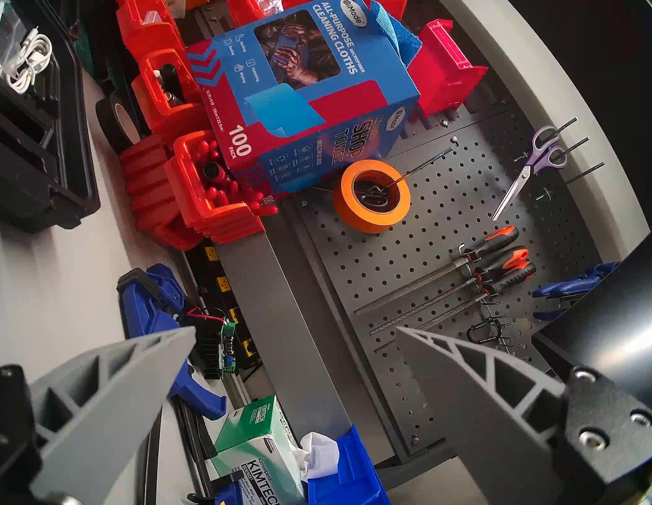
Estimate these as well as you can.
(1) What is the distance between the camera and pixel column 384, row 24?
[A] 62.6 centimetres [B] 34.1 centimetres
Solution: [B] 34.1 centimetres
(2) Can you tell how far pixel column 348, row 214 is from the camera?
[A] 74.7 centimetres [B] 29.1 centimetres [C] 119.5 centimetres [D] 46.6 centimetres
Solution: [D] 46.6 centimetres
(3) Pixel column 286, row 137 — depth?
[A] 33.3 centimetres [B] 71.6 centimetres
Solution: [A] 33.3 centimetres
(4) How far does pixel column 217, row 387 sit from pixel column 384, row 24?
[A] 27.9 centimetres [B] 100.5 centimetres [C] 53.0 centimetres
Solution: [C] 53.0 centimetres
